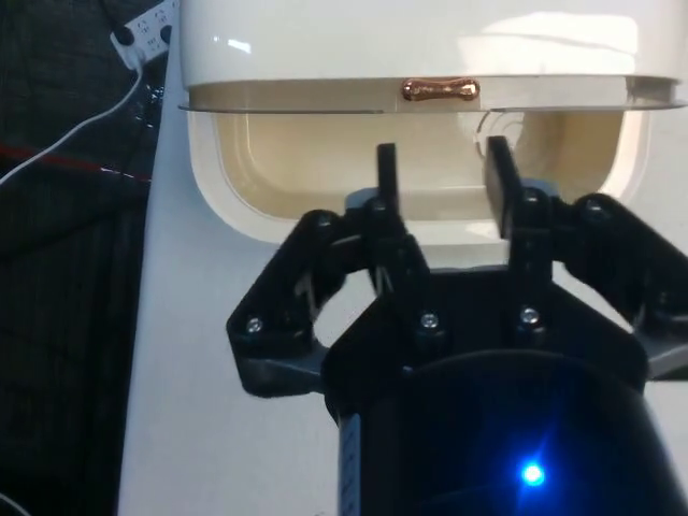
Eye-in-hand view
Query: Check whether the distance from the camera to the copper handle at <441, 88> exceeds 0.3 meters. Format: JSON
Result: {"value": true}
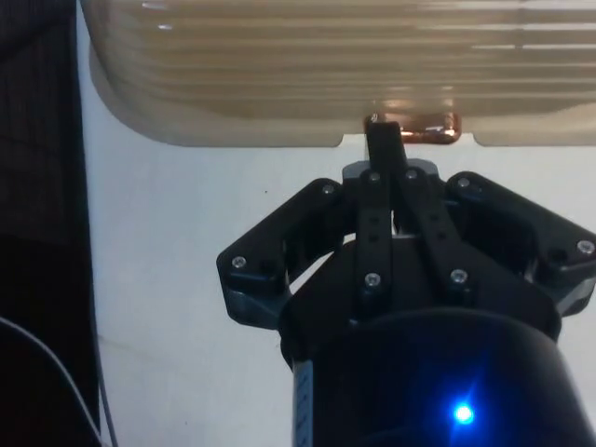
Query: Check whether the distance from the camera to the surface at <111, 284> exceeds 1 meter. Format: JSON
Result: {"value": false}
